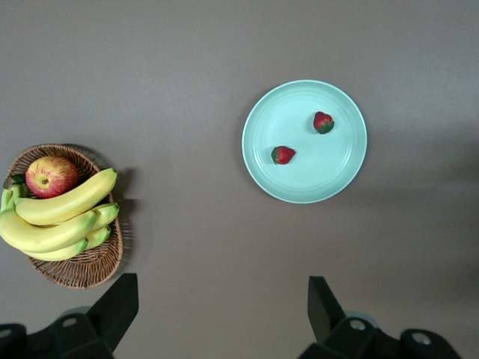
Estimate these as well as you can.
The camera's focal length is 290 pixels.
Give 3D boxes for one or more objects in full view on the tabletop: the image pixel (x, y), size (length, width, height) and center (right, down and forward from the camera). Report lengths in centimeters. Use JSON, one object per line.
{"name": "turquoise plate", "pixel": [322, 166], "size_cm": [19.4, 19.4, 2.0], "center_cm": [10.5, -6.0, 48.2]}

